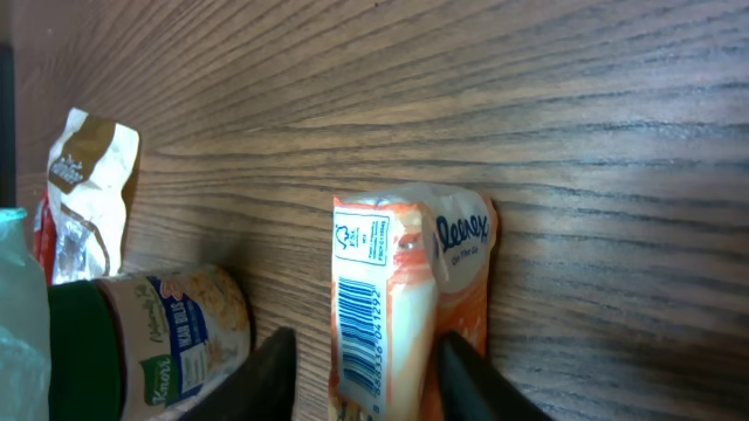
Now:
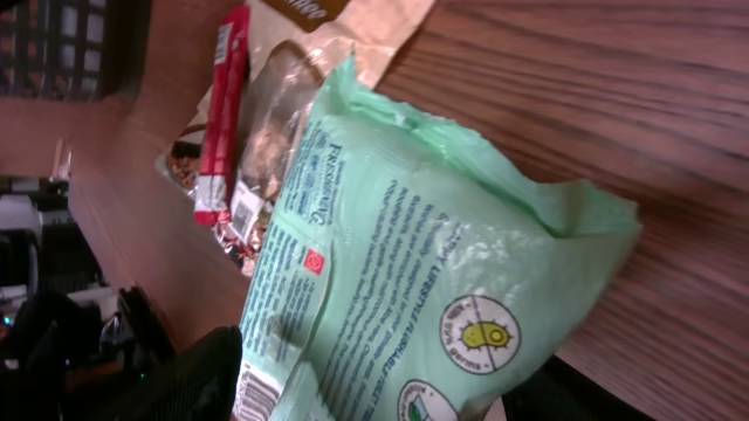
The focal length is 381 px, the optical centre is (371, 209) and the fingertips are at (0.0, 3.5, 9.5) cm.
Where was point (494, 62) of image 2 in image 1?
[167, 179]
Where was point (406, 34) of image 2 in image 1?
[126, 177]
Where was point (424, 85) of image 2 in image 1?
[146, 205]
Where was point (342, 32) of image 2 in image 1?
[88, 186]
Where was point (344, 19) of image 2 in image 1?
[92, 178]
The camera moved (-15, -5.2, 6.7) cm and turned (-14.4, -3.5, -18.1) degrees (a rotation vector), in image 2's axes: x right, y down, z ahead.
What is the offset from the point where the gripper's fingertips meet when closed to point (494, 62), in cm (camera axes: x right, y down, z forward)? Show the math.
Match in image 1: (167, 179)
Lens distortion: small
Without the rotation = (167, 179) rotated by (14.4, 3.5, 18.1) degrees = (217, 20)
Parallax in x = 217 - 494 = -277 px
Pixels from centre = 217 - 371 = -154 px
Depth = (focal length × move right - pixels from centre × move ahead) / parallax = (381 × (-15) - (-154) × 6.7) / (-277) = (-5715 - (-1031.8)) / (-277) = -4683.2 / (-277) = 16.9 cm
Right of the camera = (x - centre x) × depth / focal length = (494 - 371) × 16.9 / 381 = 5.5 cm
Down from the camera = (y - centre y) × depth / focal length = (62 - 209) × 16.9 / 381 = -6.5 cm
Offset = (right, down, depth) - fingertips = (5.5, -6.5, 16.9) - (0.0, 3.5, 9.5) = (5.5, -10.0, 7.4) cm
Between the fingers? no
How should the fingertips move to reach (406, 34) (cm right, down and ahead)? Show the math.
Match in image 1: (126, 177)
Lens distortion: small
Without the rotation = (126, 177) rotated by (14.4, 3.5, 18.1) degrees = (178, 5)
Parallax in x = 178 - 406 = -228 px
Pixels from centre = 178 - 371 = -193 px
Depth = (focal length × move right - pixels from centre × move ahead) / parallax = (381 × (-15) - (-193) × 6.7) / (-228) = (-5715 - (-1293.1)) / (-228) = -4421.9 / (-228) = 19.4 cm
Right of the camera = (x - centre x) × depth / focal length = (406 - 371) × 19.4 / 381 = 1.8 cm
Down from the camera = (y - centre y) × depth / focal length = (34 - 209) × 19.4 / 381 = -8.9 cm
Offset = (right, down, depth) - fingertips = (1.8, -8.9, 19.4) - (0.0, 3.5, 9.5) = (1.8, -12.4, 9.9) cm
Between the fingers? no
